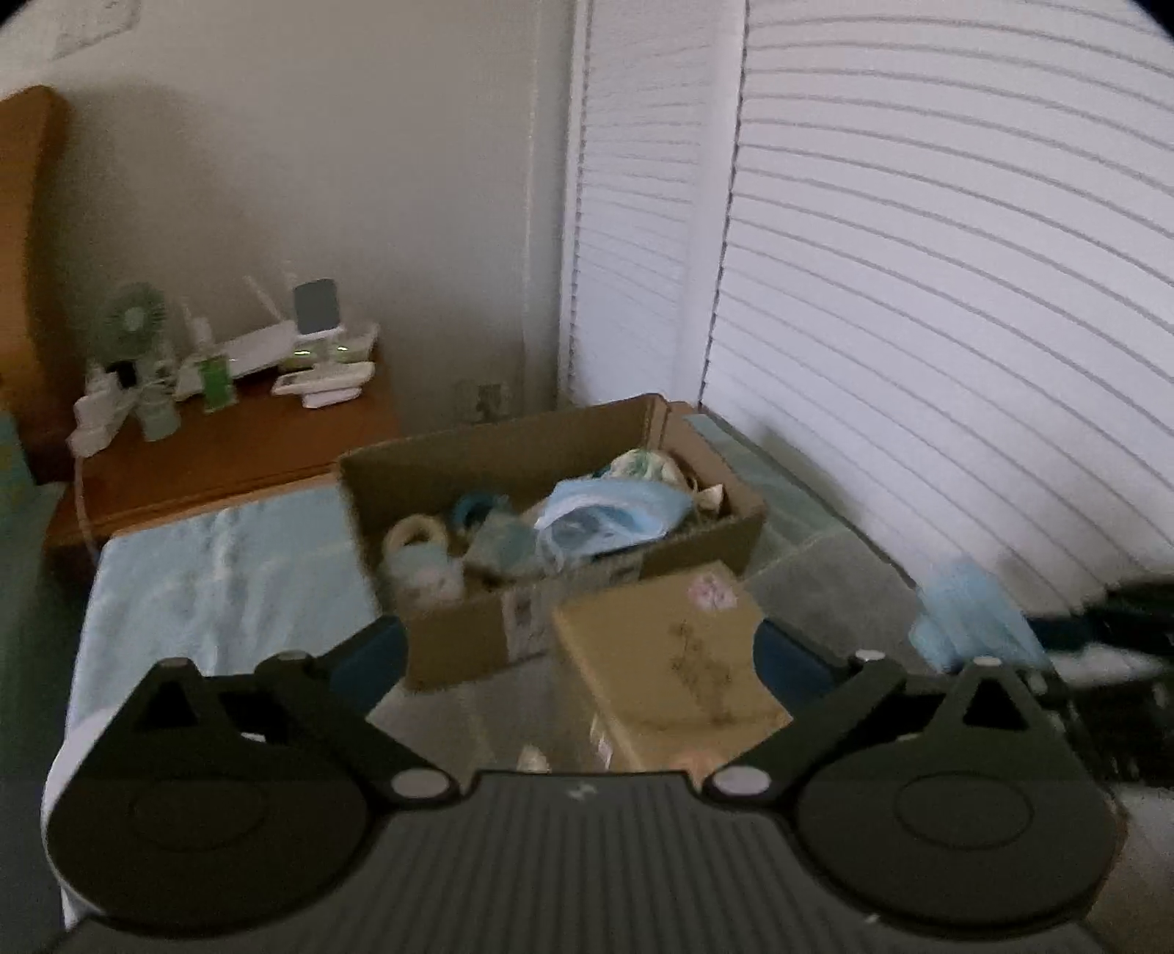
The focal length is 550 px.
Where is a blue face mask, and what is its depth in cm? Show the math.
Pixel: (588, 518)
Opposite edges: (538, 532), (677, 489)
Span in the image = √((677 − 538)² + (532 − 489)²) = 145 px
Physical span ≈ 8.5 cm
Distance = focal length × physical span ÷ span in the image = 550 × 8.5 ÷ 145 = 32.2 cm
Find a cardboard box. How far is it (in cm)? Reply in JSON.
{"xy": [519, 459], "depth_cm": 36.9}
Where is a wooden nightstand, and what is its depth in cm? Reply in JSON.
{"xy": [258, 445], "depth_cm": 55.6}
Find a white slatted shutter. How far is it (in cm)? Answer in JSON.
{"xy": [943, 319], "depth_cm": 28.9}
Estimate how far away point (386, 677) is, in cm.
11.7
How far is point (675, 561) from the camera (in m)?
0.29
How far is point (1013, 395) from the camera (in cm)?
25.4
